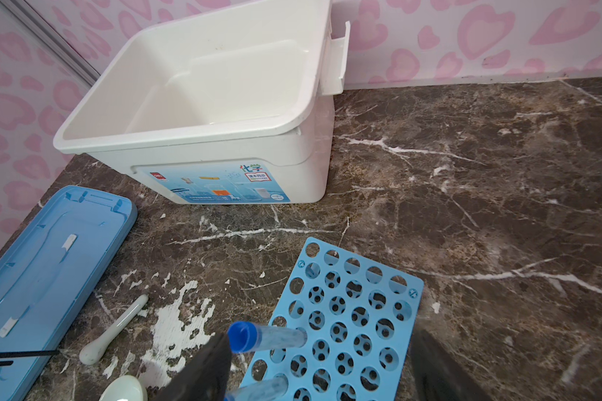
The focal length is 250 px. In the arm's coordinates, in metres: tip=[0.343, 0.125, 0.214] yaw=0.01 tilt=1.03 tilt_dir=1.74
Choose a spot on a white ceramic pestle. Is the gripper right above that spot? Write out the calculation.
White ceramic pestle: at (92, 353)
Where the gripper would land: (357, 355)
Offset right in the picture ≈ -0.352 m
Offset up in the picture ≈ 0.008 m
Picture right, in the arm's axes = (cos(yaw), sin(yaw)) = (cos(0.01), sin(0.01)) = (1.000, 0.010)
Picture up, in the arm's axes = (-sin(yaw), cos(yaw)) = (-0.010, 1.000)
Move = offset right × picture right + offset up × picture up = -0.352 × (1.000, 0.010) + 0.008 × (-0.010, 1.000) = (-0.352, 0.004) m
Goal = tip + move = (0.343, 0.125) + (-0.352, 0.004) = (-0.009, 0.129) m
Distance to move = √((-0.352)² + 0.004²) = 0.352 m
Lined up (within 0.02 m)? 0.352 ≥ 0.02, so no
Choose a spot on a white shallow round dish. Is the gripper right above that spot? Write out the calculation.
White shallow round dish: at (124, 398)
Where the gripper would land: (357, 355)
Offset right in the picture ≈ -0.282 m
Offset up in the picture ≈ -0.037 m
Picture right, in the arm's axes = (cos(yaw), sin(yaw)) = (cos(0.01), sin(0.01)) = (1.000, 0.010)
Picture up, in the arm's axes = (-sin(yaw), cos(yaw)) = (-0.010, 1.000)
Move = offset right × picture right + offset up × picture up = -0.282 × (1.000, 0.010) + (-0.037) × (-0.010, 1.000) = (-0.282, -0.040) m
Goal = tip + move = (0.343, 0.125) + (-0.282, -0.040) = (0.061, 0.085) m
Distance to move = √((-0.282)² + (-0.040)²) = 0.285 m
Lined up (within 0.02 m)? 0.285 ≥ 0.02, so no
